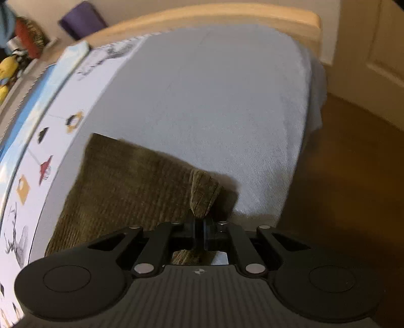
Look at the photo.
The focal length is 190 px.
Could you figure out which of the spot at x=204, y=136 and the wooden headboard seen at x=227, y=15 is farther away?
The wooden headboard seen at x=227, y=15
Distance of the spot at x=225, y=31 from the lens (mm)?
About 290 millimetres
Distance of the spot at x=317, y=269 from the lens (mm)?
About 50 millimetres
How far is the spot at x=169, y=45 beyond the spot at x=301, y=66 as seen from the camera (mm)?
About 118 millimetres
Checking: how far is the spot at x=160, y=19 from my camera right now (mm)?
About 340 millimetres
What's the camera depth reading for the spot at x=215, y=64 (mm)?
About 260 millimetres
